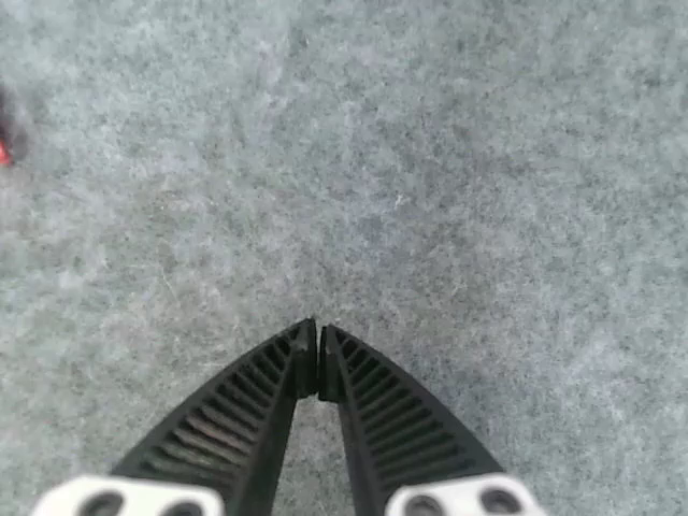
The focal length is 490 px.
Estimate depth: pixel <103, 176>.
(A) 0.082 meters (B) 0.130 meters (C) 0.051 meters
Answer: (B)
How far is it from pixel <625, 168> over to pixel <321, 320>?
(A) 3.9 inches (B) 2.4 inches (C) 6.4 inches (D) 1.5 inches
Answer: (A)
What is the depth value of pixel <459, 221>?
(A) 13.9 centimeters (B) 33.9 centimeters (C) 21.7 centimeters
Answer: (A)
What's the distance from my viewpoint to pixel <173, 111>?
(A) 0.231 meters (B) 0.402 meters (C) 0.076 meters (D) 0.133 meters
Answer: (D)
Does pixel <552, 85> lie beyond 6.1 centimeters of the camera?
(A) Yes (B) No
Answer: (A)
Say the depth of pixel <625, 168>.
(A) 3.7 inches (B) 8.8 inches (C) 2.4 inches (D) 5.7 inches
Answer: (D)
